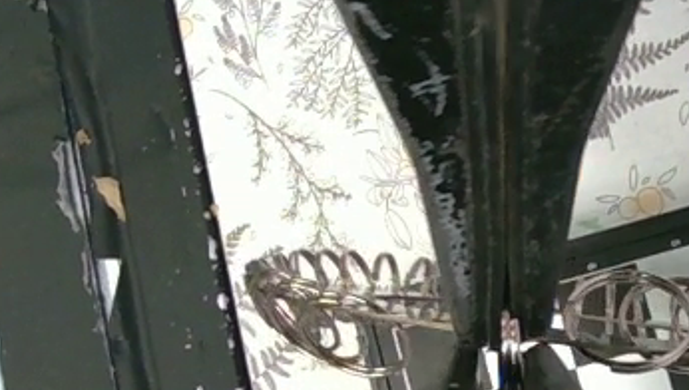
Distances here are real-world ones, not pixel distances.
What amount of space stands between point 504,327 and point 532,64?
1.82 inches

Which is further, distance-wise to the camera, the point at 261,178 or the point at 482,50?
the point at 261,178

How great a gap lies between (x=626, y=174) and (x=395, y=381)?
0.136 m

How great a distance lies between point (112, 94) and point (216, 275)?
0.104 meters

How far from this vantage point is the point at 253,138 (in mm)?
422

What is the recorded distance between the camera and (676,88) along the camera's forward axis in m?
0.359

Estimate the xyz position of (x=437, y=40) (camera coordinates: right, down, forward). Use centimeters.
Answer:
(1.0, -1.7, 9.6)

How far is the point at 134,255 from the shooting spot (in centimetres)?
43.4

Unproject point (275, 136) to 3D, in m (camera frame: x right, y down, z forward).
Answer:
(-0.030, -0.027, 0.418)

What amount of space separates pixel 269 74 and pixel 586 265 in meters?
0.176

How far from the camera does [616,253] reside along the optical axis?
13.43 inches

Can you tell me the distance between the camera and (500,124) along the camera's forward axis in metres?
0.104

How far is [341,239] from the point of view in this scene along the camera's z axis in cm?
40.1

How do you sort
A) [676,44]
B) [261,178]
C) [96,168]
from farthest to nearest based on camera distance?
[96,168]
[261,178]
[676,44]

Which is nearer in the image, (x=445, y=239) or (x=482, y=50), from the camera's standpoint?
(x=482, y=50)

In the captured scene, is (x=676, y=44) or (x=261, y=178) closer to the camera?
(x=676, y=44)

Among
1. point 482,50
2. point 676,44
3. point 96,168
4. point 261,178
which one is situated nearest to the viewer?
point 482,50

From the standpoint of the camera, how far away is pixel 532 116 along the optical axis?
10.2 cm

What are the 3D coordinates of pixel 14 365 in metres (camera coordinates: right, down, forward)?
(-0.156, 0.083, 0.446)

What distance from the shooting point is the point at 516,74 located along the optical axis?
99 mm

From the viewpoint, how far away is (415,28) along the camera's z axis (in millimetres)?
95

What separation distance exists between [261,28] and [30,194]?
140mm
